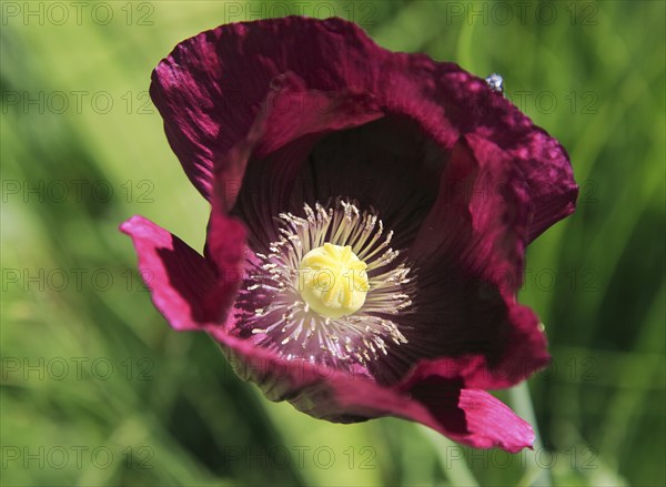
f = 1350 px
> In this photo, does the magenta petal near column 379, row 399 lie less than 10 centimetres from the point the shot was taken from?
Nope
> Give me the depth of pixel column 251, row 103. Give it in cm. Digits only.
25.9
> Tell me whether pixel column 83, row 250 is closer to the camera than pixel column 480, row 280.
Nope
> What distance separates the yellow flower center near column 333, row 281 from the camera? Give it in cm. Digits only.
27.0
> What's the camera depth reading for the ring of stamen near column 333, row 302? Give it in cm. Digits only.
27.2
> How far is the yellow flower center near column 333, row 281 located from pixel column 27, row 392? Give it in cm. Digits only.
11.8
> Has pixel column 27, row 392 got more than 70 centimetres of space between it and the camera?
Nope
